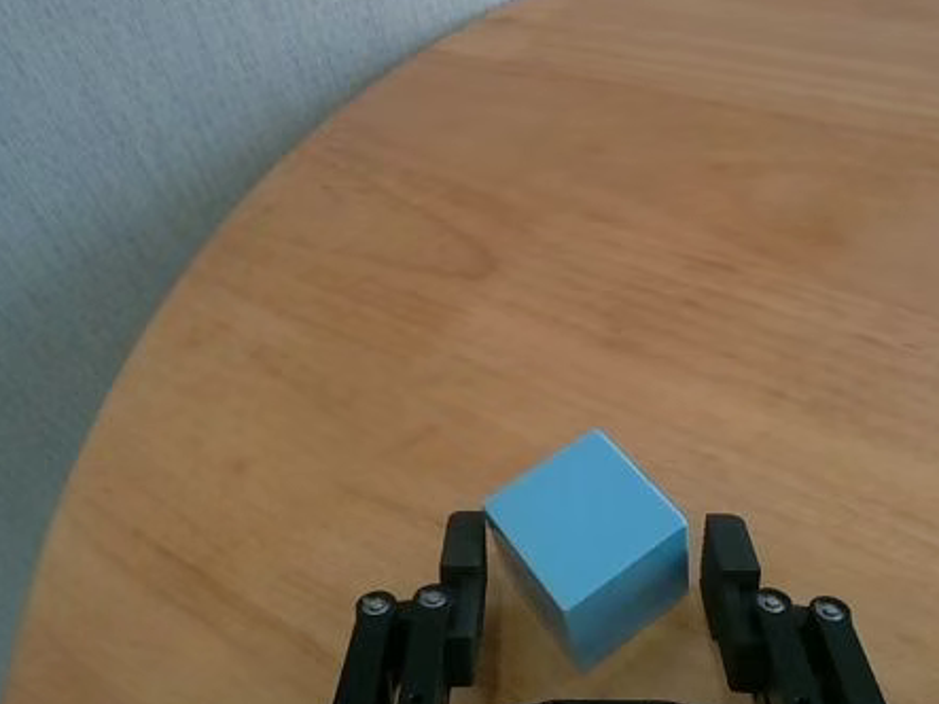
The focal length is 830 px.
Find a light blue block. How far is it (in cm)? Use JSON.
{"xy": [592, 537], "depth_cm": 15.8}
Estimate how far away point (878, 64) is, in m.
0.308
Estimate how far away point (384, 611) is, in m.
0.147
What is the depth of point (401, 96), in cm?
33.8
